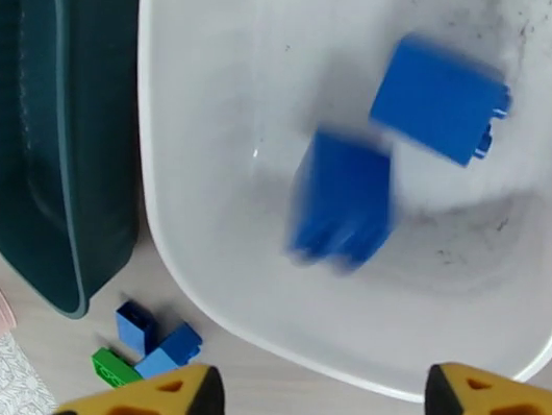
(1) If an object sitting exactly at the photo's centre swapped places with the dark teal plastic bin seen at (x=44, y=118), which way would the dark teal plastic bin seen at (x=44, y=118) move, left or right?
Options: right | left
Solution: right
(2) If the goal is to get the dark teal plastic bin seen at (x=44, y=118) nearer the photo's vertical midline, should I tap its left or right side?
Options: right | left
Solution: left
